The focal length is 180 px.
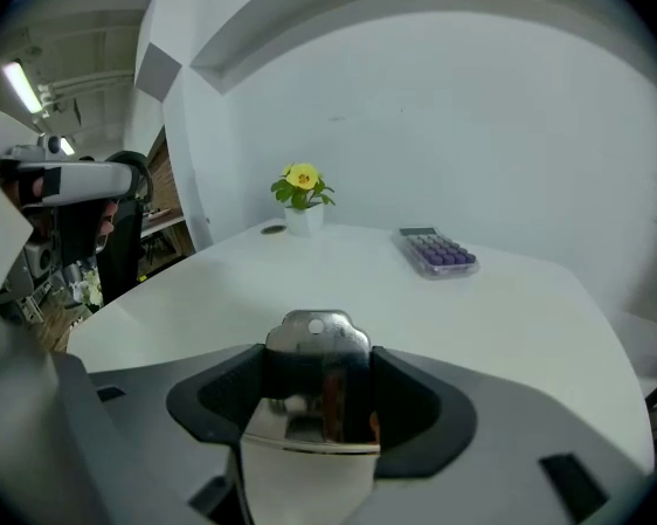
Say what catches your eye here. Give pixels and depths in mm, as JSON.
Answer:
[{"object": "shiny metal clip", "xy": [319, 358], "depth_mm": 97}]

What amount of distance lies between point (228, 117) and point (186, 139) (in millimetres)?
217

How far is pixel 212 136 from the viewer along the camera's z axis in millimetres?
598

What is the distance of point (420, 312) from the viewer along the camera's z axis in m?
0.183

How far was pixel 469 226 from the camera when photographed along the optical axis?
381 mm

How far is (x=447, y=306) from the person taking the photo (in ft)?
0.607

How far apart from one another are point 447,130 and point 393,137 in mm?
132

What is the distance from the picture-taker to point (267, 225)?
19.77 inches

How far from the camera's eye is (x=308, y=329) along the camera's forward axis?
10.2 cm

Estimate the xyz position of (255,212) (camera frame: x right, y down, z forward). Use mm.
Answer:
(-353, -244, 795)

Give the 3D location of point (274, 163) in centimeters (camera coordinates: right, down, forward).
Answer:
(-20.7, -38.2, 60.5)

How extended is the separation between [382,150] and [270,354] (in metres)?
0.502

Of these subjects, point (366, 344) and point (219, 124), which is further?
point (219, 124)

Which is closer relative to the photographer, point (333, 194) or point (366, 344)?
point (366, 344)

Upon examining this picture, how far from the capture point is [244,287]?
244mm

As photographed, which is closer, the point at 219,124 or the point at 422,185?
the point at 422,185

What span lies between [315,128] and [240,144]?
41.0 centimetres

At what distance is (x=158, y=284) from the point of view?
254 mm
